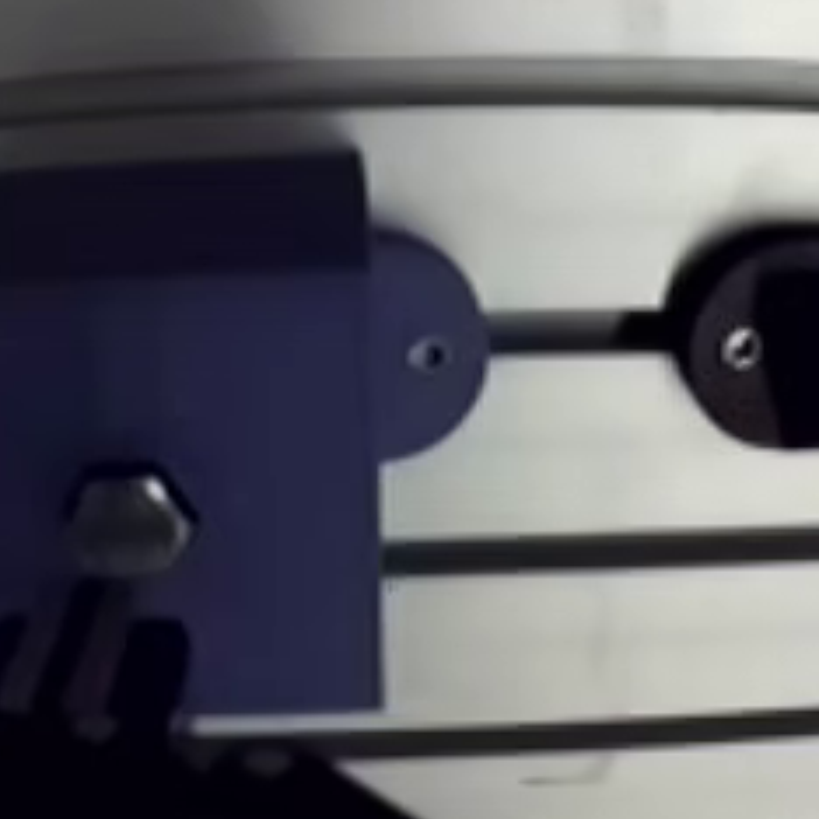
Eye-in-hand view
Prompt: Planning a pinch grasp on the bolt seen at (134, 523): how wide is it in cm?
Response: About 1.8 cm

